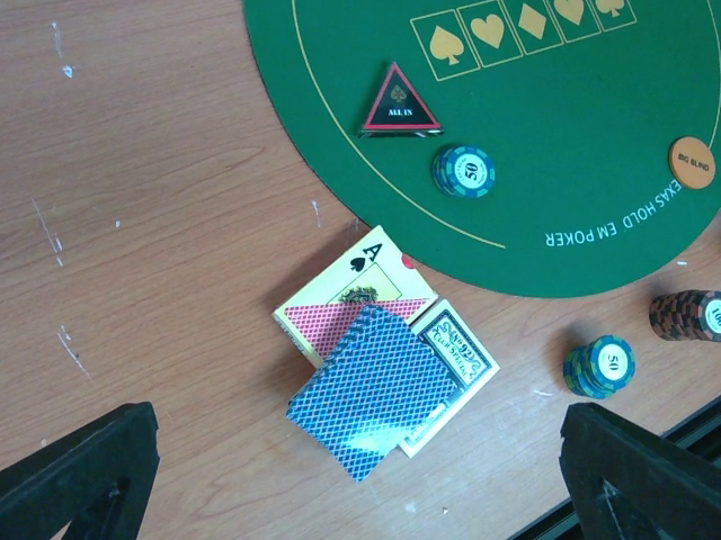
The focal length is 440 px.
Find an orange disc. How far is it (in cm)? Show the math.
Location: (692, 160)
Endpoints: (692, 137), (692, 188)
Size in the image = 188 - 137 = 51 px
Actual size ≈ 4.9 cm
Depth = focal length · actual size / size in the image = 440 · 4.9 / 51 = 42.3 cm
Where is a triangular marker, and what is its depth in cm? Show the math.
Location: (399, 111)
Endpoints: (401, 134), (402, 73)
Size in the image = √((402 - 401)² + (134 - 73)²) = 61 px
Actual size ≈ 4.8 cm
Depth = focal length · actual size / size in the image = 440 · 4.8 / 61 = 34.6 cm
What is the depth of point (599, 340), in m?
0.324
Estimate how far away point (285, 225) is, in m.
0.308
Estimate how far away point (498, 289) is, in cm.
33.8
